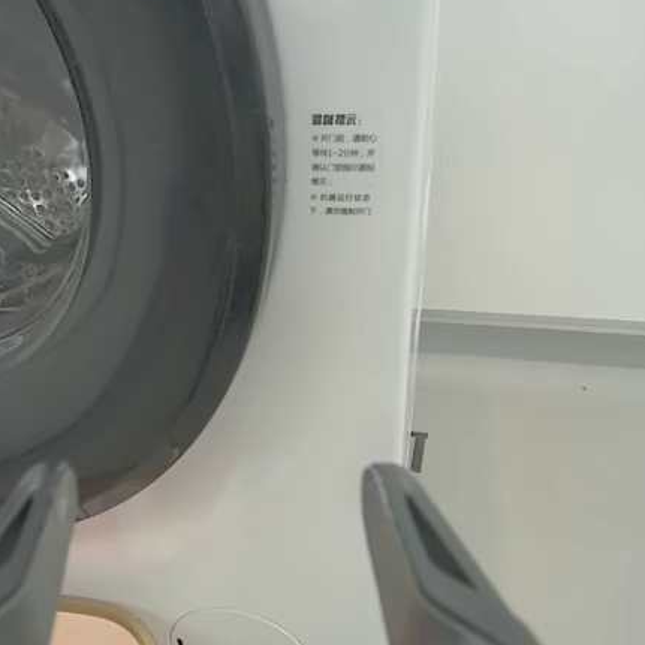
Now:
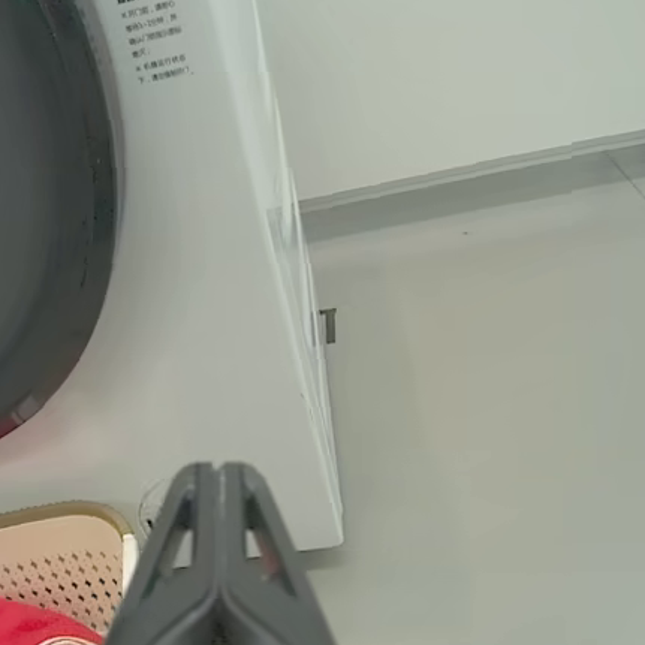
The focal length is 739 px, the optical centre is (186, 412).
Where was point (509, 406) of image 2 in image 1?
[596, 607]
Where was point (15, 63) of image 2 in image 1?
[182, 162]
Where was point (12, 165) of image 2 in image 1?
[146, 263]
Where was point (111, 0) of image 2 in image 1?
[305, 116]
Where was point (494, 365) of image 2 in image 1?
[588, 553]
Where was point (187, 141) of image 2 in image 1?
[345, 282]
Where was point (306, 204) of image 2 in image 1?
[420, 314]
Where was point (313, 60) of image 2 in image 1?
[470, 175]
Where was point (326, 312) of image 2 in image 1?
[417, 435]
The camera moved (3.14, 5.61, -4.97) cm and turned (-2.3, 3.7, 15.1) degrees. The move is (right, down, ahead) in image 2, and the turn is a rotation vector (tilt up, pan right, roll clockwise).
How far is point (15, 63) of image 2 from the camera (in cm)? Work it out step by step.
In image 1: (182, 162)
Lens distortion: small
Without the rotation = (182, 162) rotated by (2.3, -3.7, -15.1) degrees = (64, 144)
Parallax in y = 144 − 63 = 81 px
Pixels from centre = 144 − 412 = -268 px
Depth = (focal length × move down − pixels from centre × move ahead) / parallax = (739 × 5.61 − (-268) × (-4.97)) / 81 = (4145.79 − 1331.96) / 81 = 2813.83 / 81 = 34.7 cm
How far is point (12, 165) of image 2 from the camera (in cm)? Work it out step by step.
In image 1: (146, 263)
Lens distortion: small
Without the rotation = (146, 263) rotated by (2.3, -3.7, -15.1) degrees = (56, 253)
Parallax in y = 253 − 165 = 88 px
Pixels from centre = 253 − 412 = -159 px
Depth = (focal length × move down − pixels from centre × move ahead) / parallax = (739 × 5.61 − (-159) × (-4.97)) / 88 = (4145.79 − 790.23) / 88 = 3355.56 / 88 = 38.1 cm
